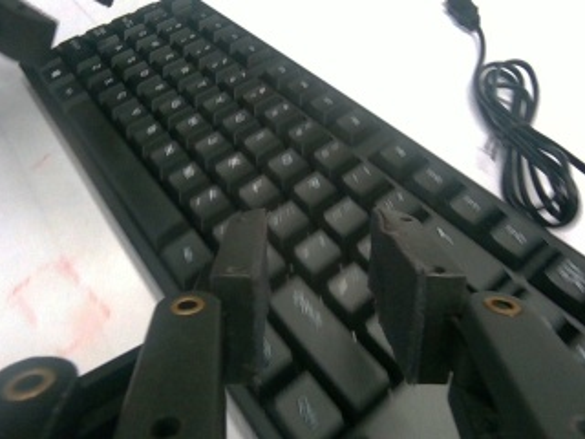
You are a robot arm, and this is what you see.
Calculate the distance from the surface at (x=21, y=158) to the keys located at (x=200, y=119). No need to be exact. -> 4 inches.
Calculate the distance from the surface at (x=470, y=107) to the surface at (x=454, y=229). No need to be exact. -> 4 inches.
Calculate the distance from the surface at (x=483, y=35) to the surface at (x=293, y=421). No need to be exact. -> 10 inches.
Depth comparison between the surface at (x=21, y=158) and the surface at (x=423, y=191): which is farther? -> The surface at (x=21, y=158).
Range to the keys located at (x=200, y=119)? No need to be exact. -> 8 inches.
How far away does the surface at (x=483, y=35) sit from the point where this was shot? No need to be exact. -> 10 inches.
